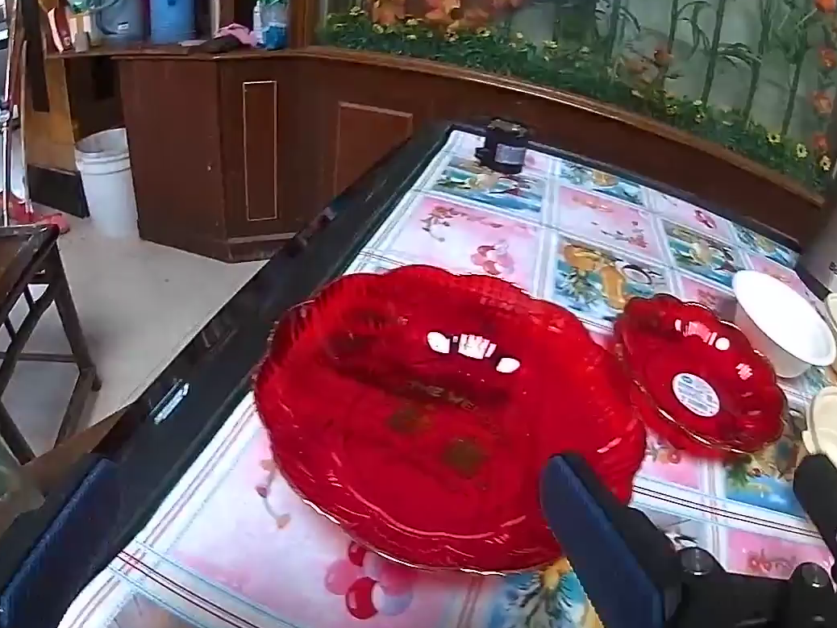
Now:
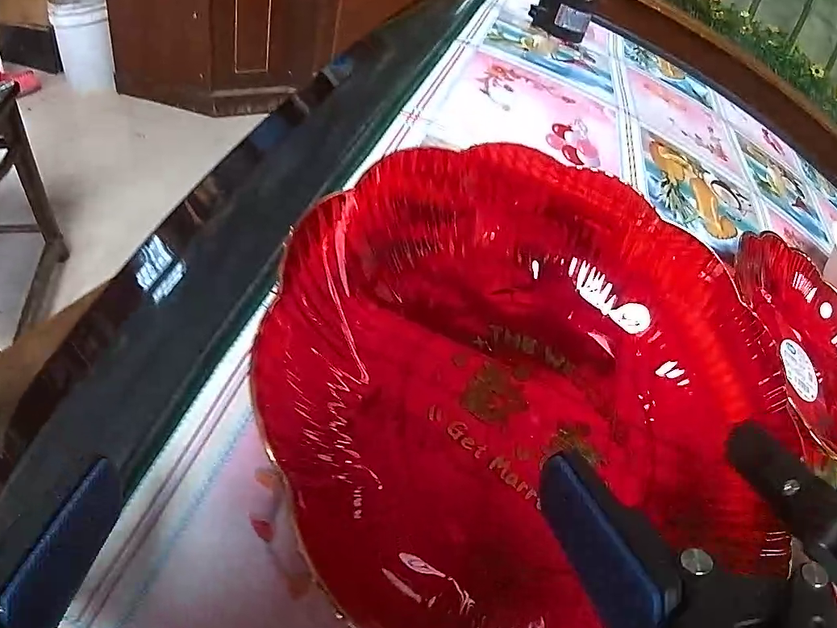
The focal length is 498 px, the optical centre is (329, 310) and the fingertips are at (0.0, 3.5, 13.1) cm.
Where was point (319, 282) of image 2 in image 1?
[292, 358]
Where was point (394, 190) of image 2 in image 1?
[340, 302]
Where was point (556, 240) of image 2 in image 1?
[457, 325]
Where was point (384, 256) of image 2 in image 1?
[335, 342]
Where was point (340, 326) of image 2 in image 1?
[307, 383]
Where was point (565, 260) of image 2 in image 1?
[465, 337]
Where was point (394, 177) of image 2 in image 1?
[340, 295]
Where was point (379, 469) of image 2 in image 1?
[333, 460]
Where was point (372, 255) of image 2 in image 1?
[327, 341]
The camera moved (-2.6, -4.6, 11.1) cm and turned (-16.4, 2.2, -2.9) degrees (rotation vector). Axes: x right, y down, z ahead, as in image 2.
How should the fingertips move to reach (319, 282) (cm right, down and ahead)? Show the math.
In image 1: (292, 358)
Lens distortion: small
Corrected for the turn = (292, 358) rotated by (16.4, -2.2, 2.9) degrees = (273, 212)
Disparity in y = 212 - 282 = -70 px
Pixels from centre = 212 - 310 = -98 px
Depth = (focal length × move down - pixels from centre × move ahead) / disparity = (498 × (-4.6) - (-98) × 11.1) / (-70) = (-2290.8 - (-1087.8)) / (-70) = -1203 / (-70) = 17.2 cm
Right of the camera = (x - centre x) × depth / focal length = (319 - 329) × 17.2 / 498 = -0.3 cm
Down from the camera = (y - centre y) × depth / focal length = (282 - 310) × 17.2 / 498 = -1.0 cm
From the fingertips = (right, down, depth) - fingertips = (-0.3, -1.0, 17.2) - (0.0, 3.5, 13.1) = (-0.3, -4.5, 4.1) cm
Between the fingers? no
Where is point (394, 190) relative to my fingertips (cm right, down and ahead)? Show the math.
In image 1: (340, 302)
Lens distortion: small
Corrected for the turn = (340, 302) rotated by (16.4, -2.2, 2.9) degrees = (325, 155)
Disparity in x = 325 - 394 = -69 px
Pixels from centre = 325 - 329 = -4 px
Depth = (focal length × move right - pixels from centre × move ahead) / disparity = (498 × (-2.6) - (-4) × 11.1) / (-69) = (-1294.8 - (-44.4)) / (-69) = -1250.4 / (-69) = 18.1 cm
Right of the camera = (x - centre x) × depth / focal length = (394 - 329) × 18.1 / 498 = 2.4 cm
Down from the camera = (y - centre y) × depth / focal length = (190 - 310) × 18.1 / 498 = -4.4 cm
From the fingertips = (right, down, depth) - fingertips = (2.4, -4.4, 18.1) - (0.0, 3.5, 13.1) = (2.4, -7.9, 5.0) cm
Between the fingers? no
